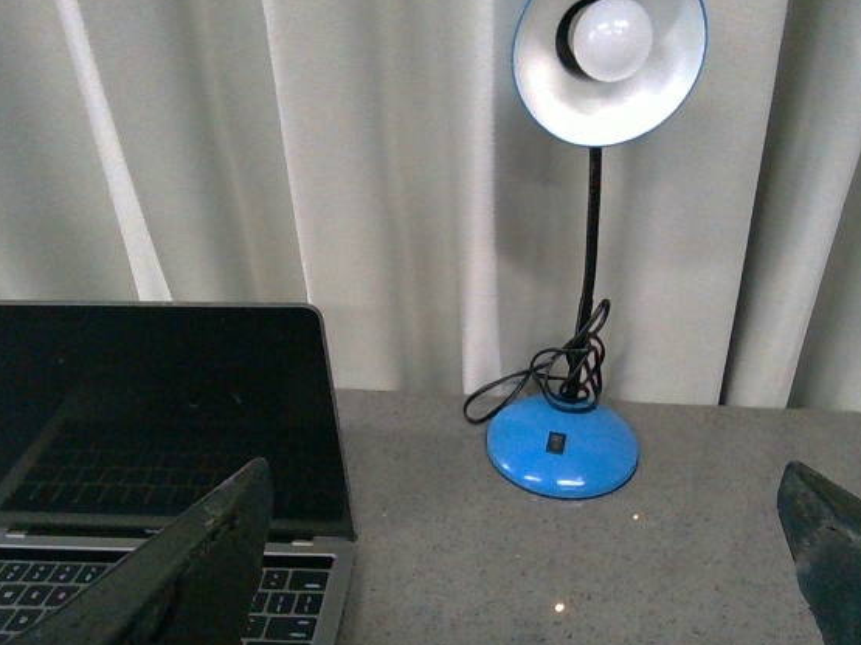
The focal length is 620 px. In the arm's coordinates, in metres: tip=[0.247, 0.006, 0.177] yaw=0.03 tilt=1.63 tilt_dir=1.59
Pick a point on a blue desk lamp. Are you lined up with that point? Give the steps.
Blue desk lamp: pixel (608, 50)
Where the gripper would land, going straight down: below the image
Error right in the image ≈ 0.082 m
Error up in the image ≈ 0.330 m
Image right, in the arm's axes = (cos(yaw), sin(yaw)) = (cos(0.03), sin(0.03)) = (1.000, 0.030)
Image up, in the arm's axes = (-sin(yaw), cos(yaw)) = (-0.030, 1.000)
Move = error right × image right + error up × image up = 0.082 × (1.000, 0.030) + 0.330 × (-0.030, 1.000) = (0.072, 0.332) m
New position = tip + move = (0.247, 0.006) + (0.072, 0.332) = (0.319, 0.338) m
Distance to move = √(0.072² + 0.332²) = 0.340 m
Lined up (within 0.02 m)? 0.340 ≥ 0.02, so no
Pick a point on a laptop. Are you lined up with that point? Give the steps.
Laptop: pixel (109, 461)
Where the gripper would land, going straight down: below the image
Error right in the image ≈ -0.257 m
Error up in the image ≈ 0.264 m
Image right, in the arm's axes = (cos(yaw), sin(yaw)) = (cos(0.03), sin(0.03)) = (1.000, 0.030)
Image up, in the arm's axes = (-sin(yaw), cos(yaw)) = (-0.030, 1.000)
Move = error right × image right + error up × image up = -0.257 × (1.000, 0.030) + 0.264 × (-0.030, 1.000) = (-0.265, 0.256) m
New position = tip + move = (0.247, 0.006) + (-0.265, 0.256) = (-0.018, 0.262) m
Distance to move = √((-0.265)² + 0.256²) = 0.368 m
Lined up (within 0.02 m)? 0.368 ≥ 0.02, so no
